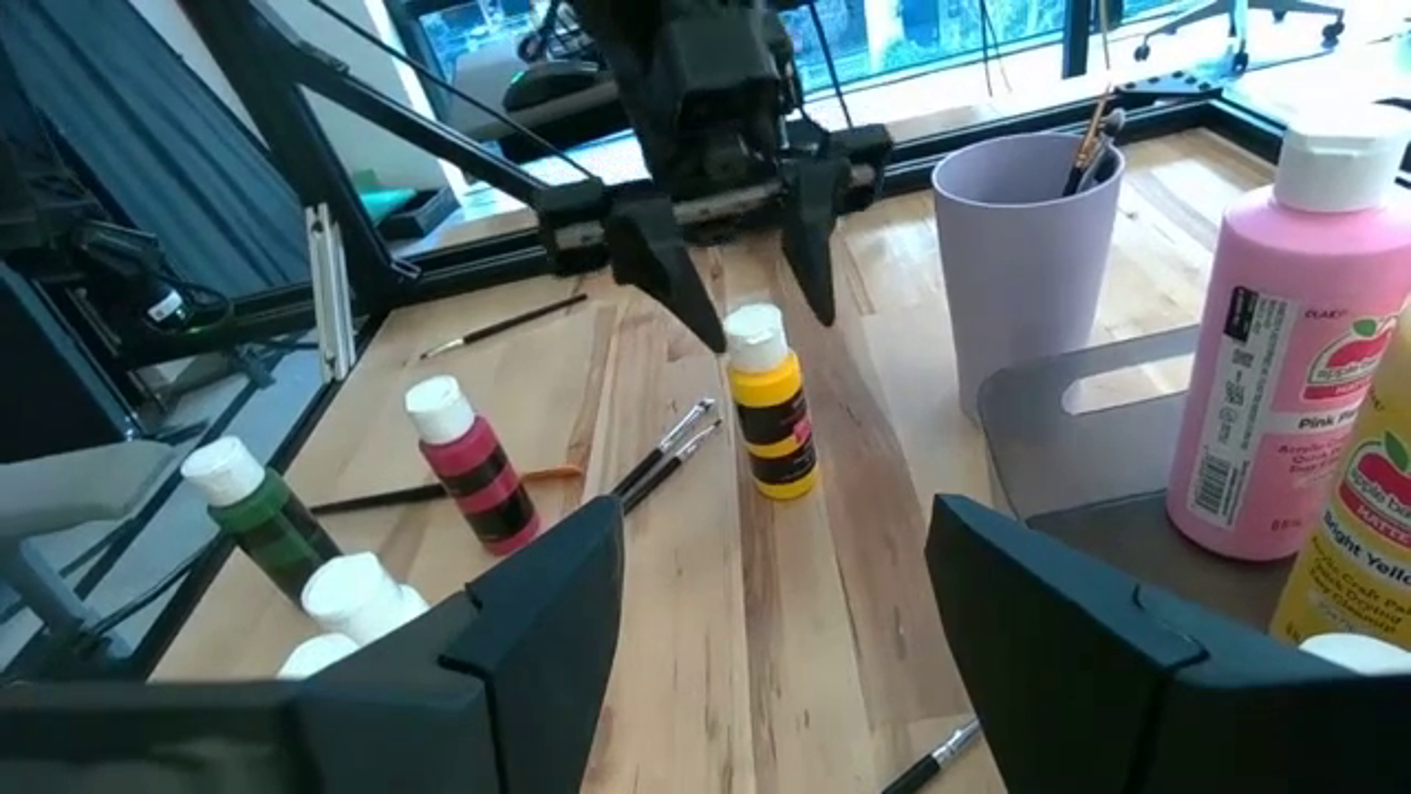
<question>If a waterline drawn on the image rose steadily from its bottom edge, which of the yellow-labelled bottle @ (766, 373) or the pale purple cup would it reach last?</question>
<answer>the pale purple cup</answer>
<question>After turning the image a quarter turn counterclockwise, would the pale purple cup sit below or above the green bottle @ (256, 510)?</question>
<answer>above</answer>
<question>To put a marker next to the pale purple cup on the side nearest the red bottle @ (464, 451), should it go on the left or right of the pale purple cup in the photo?</question>
<answer>left</answer>
<question>To put a marker next to the yellow-labelled bottle @ (766, 373) on the side farthest from the green bottle @ (256, 510), should it go on the right or left of the yellow-labelled bottle @ (766, 373) in the photo?</question>
<answer>right</answer>
<question>If I drag the red bottle @ (464, 451) straight toward the yellow-labelled bottle @ (766, 373), which way does it move in the image, left or right?</question>
<answer>right</answer>
<question>In OpenGL-style texture coordinates with v = 0 at the bottom of the image, which has the greater v, the pale purple cup or the yellow-labelled bottle @ (766, 373)?</question>
<answer>the pale purple cup</answer>
